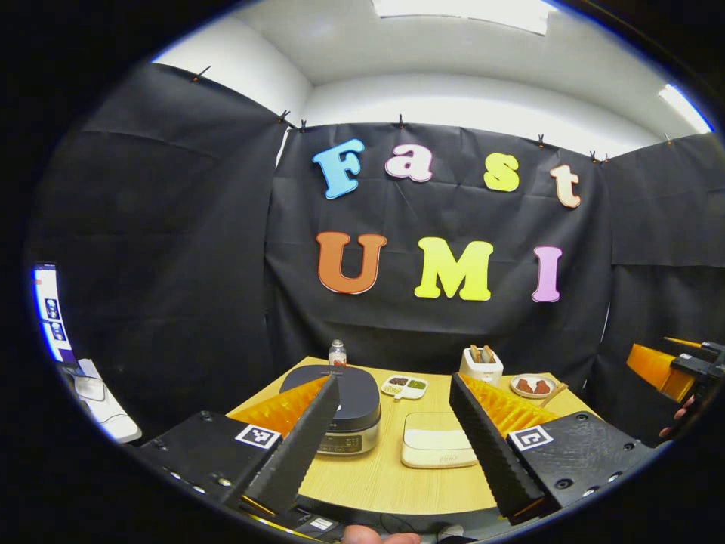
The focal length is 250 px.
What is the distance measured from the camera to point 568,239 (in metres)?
0.794

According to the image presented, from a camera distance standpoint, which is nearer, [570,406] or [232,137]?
[570,406]

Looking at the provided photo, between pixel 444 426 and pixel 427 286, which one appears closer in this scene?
pixel 444 426

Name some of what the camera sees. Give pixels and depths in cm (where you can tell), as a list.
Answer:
- tabletop (390, 484)
- rice cooker (345, 405): 38.4 cm

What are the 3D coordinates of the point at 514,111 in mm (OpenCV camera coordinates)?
(853, -1134, 922)

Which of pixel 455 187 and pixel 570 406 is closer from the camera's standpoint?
pixel 570 406

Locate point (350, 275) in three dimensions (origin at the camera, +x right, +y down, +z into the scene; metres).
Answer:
(-0.052, 0.017, 1.054)

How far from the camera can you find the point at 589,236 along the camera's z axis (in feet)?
2.453

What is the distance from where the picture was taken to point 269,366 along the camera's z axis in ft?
3.487

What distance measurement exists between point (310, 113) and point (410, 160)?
2.437 ft

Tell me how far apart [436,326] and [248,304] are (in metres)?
0.834

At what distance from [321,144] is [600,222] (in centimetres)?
148.4

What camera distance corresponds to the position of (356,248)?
105.6 centimetres

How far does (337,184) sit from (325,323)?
72.4 cm

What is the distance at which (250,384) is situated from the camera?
0.941 m

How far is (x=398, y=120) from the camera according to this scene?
103.8cm

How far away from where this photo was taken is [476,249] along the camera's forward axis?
94.9cm

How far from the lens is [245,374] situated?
92.8cm
